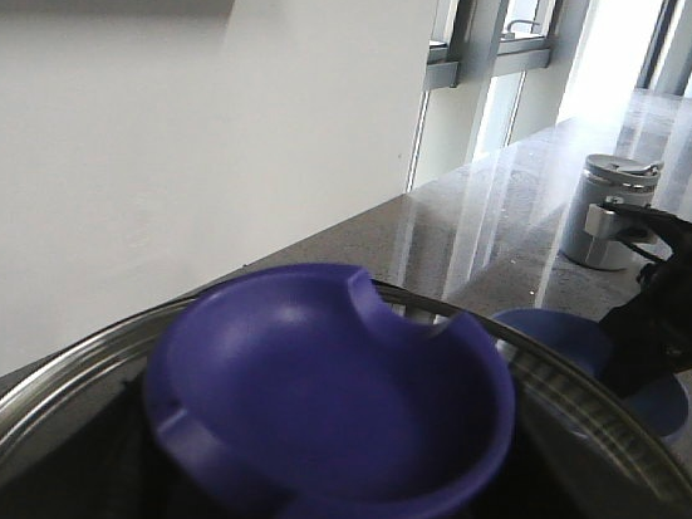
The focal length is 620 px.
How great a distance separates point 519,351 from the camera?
12.03 inches

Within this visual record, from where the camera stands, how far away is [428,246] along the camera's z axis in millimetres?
761

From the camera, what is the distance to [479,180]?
1007 millimetres

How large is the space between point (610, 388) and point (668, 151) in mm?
1037

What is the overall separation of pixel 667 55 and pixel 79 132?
7.518ft

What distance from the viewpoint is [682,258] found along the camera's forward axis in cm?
45.0

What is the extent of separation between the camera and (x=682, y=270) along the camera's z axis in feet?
1.467

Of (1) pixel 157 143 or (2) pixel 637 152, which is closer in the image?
(1) pixel 157 143

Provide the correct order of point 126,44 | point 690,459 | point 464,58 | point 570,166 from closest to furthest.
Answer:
point 126,44 → point 690,459 → point 570,166 → point 464,58

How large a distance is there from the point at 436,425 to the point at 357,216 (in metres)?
0.725

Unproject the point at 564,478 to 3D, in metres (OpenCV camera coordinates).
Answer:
(0.030, 0.030, 0.089)

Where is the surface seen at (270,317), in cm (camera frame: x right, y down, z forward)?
(-1.2, 1.0, 10.3)

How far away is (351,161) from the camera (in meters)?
0.760

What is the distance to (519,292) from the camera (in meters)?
0.691

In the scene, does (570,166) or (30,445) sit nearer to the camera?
(30,445)

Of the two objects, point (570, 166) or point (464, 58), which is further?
point (464, 58)

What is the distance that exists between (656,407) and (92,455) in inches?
18.92

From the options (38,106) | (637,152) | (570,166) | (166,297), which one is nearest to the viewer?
(38,106)

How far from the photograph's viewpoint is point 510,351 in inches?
11.87

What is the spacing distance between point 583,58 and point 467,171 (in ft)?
4.928

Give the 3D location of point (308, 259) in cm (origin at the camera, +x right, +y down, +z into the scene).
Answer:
(-4.2, 0.0, 68.4)

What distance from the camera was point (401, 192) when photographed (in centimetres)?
91.0

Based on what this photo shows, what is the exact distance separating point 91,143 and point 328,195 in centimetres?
34.4
